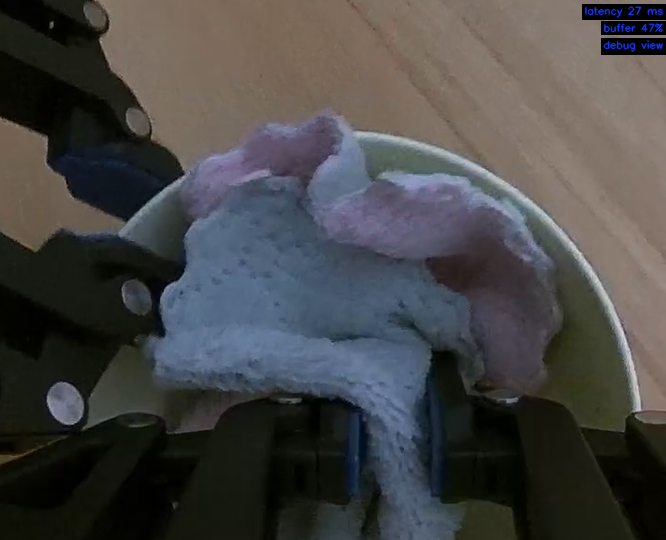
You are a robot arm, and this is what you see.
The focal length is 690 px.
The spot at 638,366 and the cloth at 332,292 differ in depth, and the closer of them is the cloth at 332,292.
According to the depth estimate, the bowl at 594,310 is 11.2 centimeters from the camera.
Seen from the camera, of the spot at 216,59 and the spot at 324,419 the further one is the spot at 216,59.
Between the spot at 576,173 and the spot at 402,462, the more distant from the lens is the spot at 576,173.
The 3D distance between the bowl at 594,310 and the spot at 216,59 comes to 16.3 centimeters.
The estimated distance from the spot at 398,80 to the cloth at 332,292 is 10.9 centimeters.
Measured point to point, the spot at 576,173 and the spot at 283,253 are 10.8 centimeters apart.
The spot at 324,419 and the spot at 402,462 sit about 1.6 centimeters from each other.
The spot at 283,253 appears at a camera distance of 12.5 centimeters.
